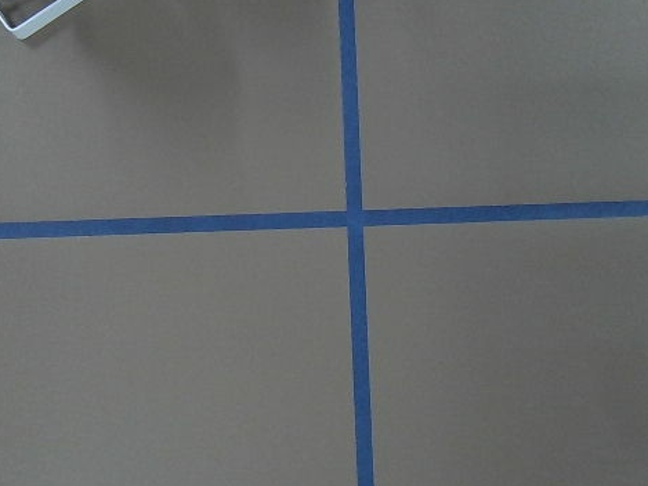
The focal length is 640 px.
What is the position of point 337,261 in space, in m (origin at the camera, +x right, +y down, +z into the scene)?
(0.008, 0.012, 0.397)

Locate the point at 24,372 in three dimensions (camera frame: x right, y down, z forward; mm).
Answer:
(-184, 79, 383)

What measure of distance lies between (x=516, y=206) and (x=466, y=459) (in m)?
0.157

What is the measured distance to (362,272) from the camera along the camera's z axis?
0.398 m

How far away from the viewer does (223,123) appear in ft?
1.304

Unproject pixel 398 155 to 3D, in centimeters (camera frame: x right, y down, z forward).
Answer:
(4.6, -5.4, 40.3)

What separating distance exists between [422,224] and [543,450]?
156mm

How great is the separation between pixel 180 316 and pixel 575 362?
243mm

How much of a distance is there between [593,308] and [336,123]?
19.4cm

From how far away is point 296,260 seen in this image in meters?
0.396

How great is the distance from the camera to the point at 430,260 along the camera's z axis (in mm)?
400

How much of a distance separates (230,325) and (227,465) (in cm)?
8.6

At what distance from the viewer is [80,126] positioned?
0.392 meters

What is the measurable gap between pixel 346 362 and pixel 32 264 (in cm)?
20.3

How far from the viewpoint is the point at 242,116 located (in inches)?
15.68

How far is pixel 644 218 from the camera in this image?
0.409 meters

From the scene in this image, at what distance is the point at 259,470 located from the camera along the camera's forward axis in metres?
0.388

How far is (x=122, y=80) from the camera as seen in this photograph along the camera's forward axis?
1.297 feet
